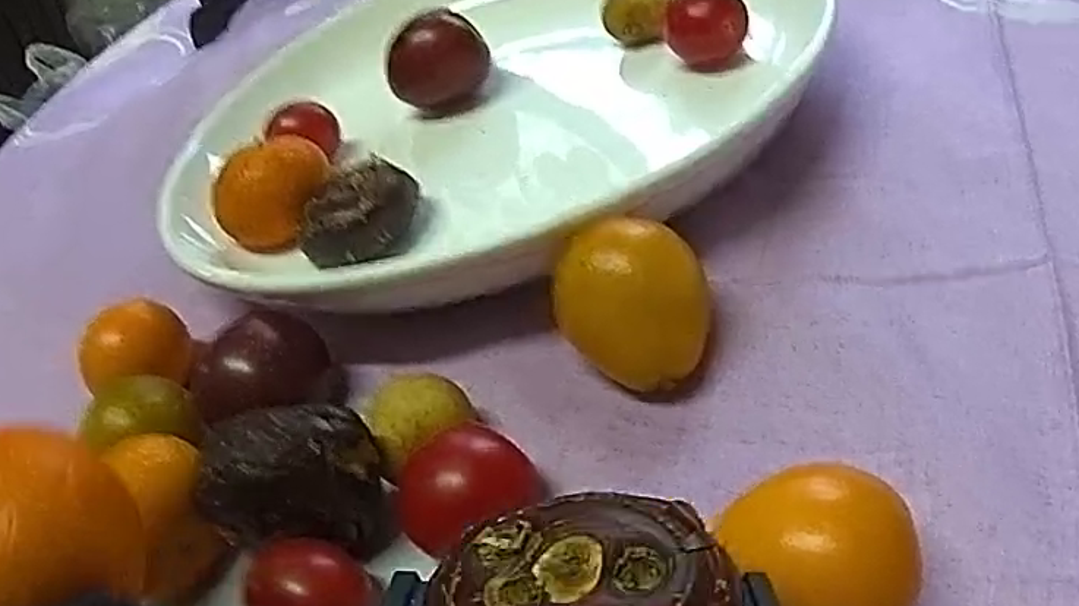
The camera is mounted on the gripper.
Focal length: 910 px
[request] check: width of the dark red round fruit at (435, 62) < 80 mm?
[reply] yep
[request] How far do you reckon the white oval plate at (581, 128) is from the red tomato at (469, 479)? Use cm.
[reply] 16.5 cm
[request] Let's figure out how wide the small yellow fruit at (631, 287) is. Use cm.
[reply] 4.2 cm
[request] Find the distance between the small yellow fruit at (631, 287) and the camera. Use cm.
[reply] 20.5 cm
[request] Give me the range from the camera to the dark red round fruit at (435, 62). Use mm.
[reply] 325 mm
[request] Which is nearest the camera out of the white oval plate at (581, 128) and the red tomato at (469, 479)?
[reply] the red tomato
